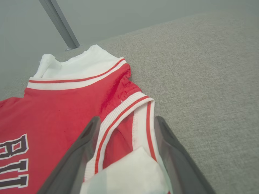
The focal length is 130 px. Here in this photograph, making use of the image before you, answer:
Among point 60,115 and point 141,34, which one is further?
point 141,34

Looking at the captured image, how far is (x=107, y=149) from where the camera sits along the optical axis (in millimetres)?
117

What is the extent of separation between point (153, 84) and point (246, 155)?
11.0 centimetres

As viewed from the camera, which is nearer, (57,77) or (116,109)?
(116,109)

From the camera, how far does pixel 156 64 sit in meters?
0.192

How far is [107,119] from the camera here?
133 millimetres

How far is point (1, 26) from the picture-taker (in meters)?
0.505

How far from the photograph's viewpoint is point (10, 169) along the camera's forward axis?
0.125 meters

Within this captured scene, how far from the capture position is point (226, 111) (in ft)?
0.419

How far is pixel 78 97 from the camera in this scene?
0.167 m

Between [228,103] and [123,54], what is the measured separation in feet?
0.542

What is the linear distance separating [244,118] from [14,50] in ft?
2.646

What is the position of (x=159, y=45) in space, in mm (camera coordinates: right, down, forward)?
(49, -85, 228)

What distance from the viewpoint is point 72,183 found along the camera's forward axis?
5.6 centimetres

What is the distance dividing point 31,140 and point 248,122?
0.724 ft

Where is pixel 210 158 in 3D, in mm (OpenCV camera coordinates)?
(66, 50, 105)

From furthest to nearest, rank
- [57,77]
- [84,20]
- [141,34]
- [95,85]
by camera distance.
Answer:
[84,20] → [141,34] → [57,77] → [95,85]

